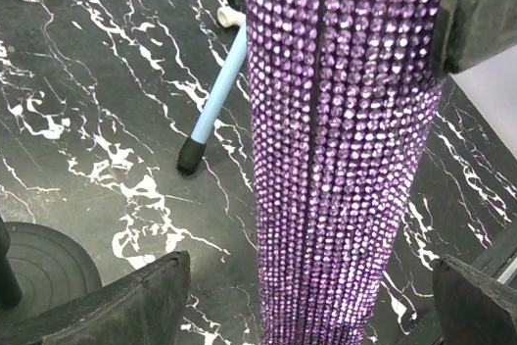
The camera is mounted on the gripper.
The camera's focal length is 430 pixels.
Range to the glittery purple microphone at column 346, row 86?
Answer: Around 7.1cm
